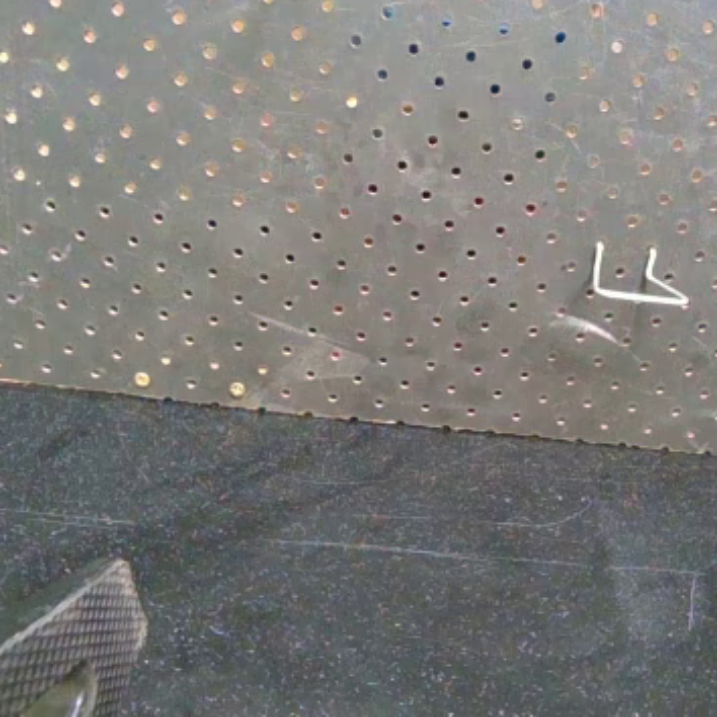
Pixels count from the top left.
The distance between the camera and the hook at 632,296 comes out to 13.1 inches.
Measured from the fingertips, the pegboard at 454,191 is 10.1 inches away.
With respect to the gripper tips, the lateral displacement of the hook at 632,296 is 3.5 inches to the right.
